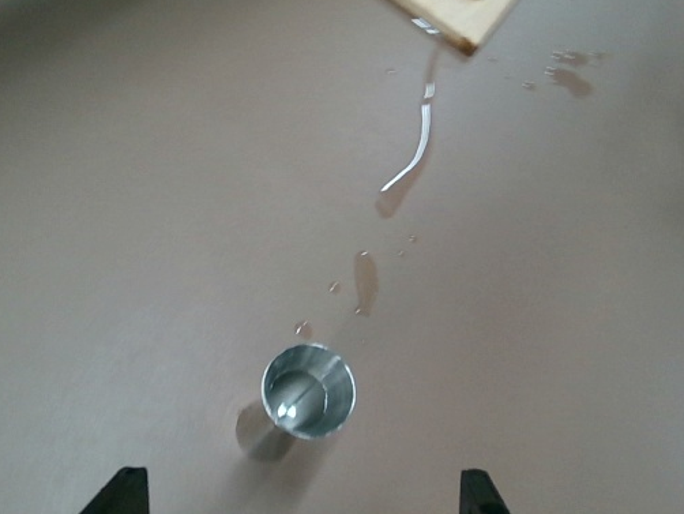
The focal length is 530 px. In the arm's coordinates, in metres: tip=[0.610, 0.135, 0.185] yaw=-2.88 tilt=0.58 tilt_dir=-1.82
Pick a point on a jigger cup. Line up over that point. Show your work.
Jigger cup: pixel (308, 390)
Where the gripper would land: (235, 495)
Error right in the picture ≈ 0.025 m
Error up in the picture ≈ 0.049 m
Picture right, in the arm's axes = (cos(yaw), sin(yaw)) = (cos(-2.88), sin(-2.88)) = (-0.966, -0.259)
Picture up, in the arm's axes = (-sin(yaw), cos(yaw)) = (0.259, -0.966)
Move = error right × picture right + error up × picture up = 0.025 × (-0.966, -0.259) + 0.049 × (0.259, -0.966) = (-0.011, -0.054) m
Target = tip + move = (0.610, 0.135) + (-0.011, -0.054) = (0.599, 0.081) m
Distance to move = √((-0.011)² + (-0.054)²) = 0.055 m
Lined up before moving (within 0.02 m)? 0.055 ≥ 0.02, so no
